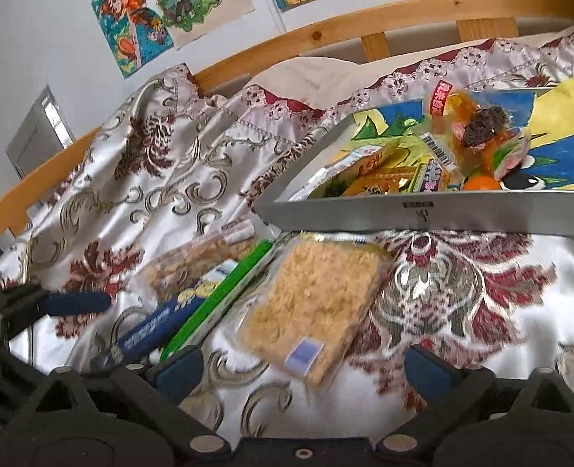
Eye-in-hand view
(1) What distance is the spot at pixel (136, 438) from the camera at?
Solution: 2.0 inches.
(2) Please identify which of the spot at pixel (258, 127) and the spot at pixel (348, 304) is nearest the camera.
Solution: The spot at pixel (348, 304).
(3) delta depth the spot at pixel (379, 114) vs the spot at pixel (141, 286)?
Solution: 6.3 inches.
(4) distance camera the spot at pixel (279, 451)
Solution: 2.0 inches.
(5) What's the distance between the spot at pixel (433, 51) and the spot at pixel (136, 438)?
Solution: 24.3 inches.
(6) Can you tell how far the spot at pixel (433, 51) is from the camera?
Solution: 18.4 inches.
